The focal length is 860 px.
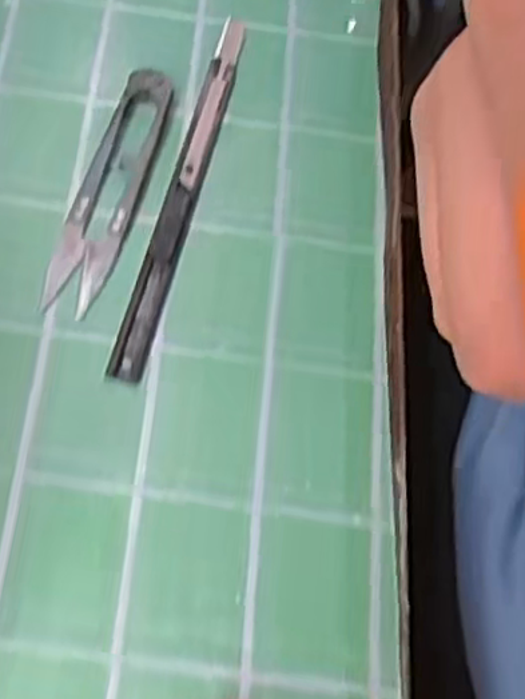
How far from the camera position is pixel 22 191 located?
12.06 inches

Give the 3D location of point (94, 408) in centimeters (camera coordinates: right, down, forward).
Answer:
(-5.6, 1.9, 28.7)

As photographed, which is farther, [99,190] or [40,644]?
[99,190]

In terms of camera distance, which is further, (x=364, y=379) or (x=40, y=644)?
(x=364, y=379)

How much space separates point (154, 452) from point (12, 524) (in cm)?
4.9

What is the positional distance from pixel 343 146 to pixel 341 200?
0.02 m

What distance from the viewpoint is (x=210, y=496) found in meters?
0.28

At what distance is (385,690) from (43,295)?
0.16 m

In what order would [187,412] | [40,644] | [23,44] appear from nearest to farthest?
[40,644]
[187,412]
[23,44]

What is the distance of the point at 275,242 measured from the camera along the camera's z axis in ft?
1.04

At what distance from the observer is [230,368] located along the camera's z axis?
299 millimetres

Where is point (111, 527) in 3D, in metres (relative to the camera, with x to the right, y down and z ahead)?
(-0.048, 0.055, 0.279)

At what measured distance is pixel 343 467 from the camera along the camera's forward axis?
29.7 cm

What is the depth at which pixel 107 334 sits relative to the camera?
294mm

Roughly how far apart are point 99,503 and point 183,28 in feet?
0.62

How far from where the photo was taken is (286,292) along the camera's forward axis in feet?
1.02

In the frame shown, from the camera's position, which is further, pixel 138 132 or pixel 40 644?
pixel 138 132

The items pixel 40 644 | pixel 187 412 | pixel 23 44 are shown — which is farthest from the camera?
pixel 23 44

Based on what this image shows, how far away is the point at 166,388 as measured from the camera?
0.29 metres

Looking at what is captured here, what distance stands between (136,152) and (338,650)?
0.589 feet

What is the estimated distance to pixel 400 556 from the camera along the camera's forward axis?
29.3 centimetres

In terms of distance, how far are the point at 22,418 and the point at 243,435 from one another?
0.240 feet

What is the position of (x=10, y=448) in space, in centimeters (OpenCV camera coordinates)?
(-8.1, 3.1, 27.9)
